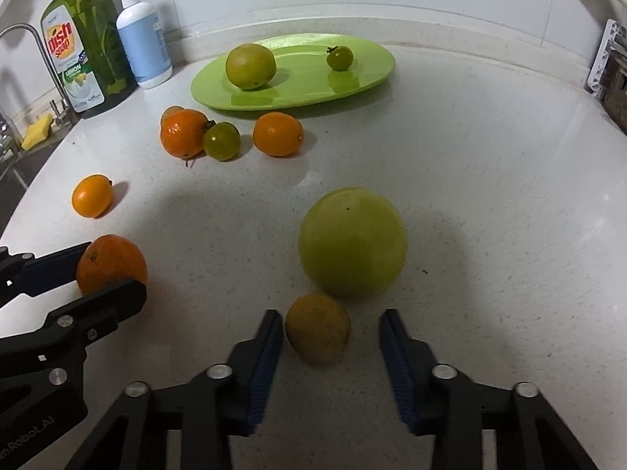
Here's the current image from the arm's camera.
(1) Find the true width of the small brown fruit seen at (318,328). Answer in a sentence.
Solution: It measures about 0.029m.
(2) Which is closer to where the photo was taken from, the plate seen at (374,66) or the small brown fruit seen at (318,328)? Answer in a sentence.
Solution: It looks like the small brown fruit is nearer.
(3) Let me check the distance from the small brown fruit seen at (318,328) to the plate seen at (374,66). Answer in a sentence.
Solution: I'd say 0.269m.
